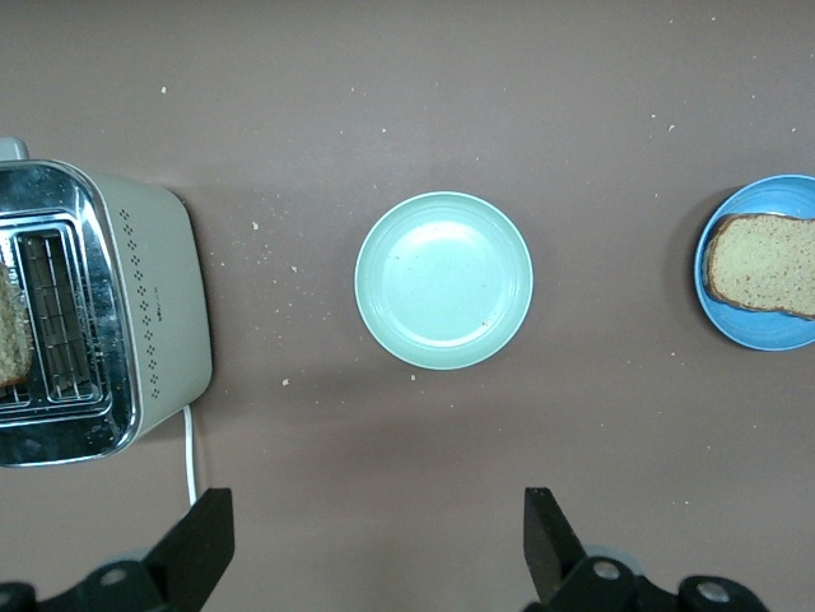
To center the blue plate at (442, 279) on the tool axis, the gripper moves 45 millimeters to the right and 63 millimeters up.
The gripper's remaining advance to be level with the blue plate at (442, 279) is 410 millimeters.
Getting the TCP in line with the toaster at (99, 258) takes 236 millimeters to the left and 84 millimeters up.
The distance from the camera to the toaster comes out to 386 millimeters.
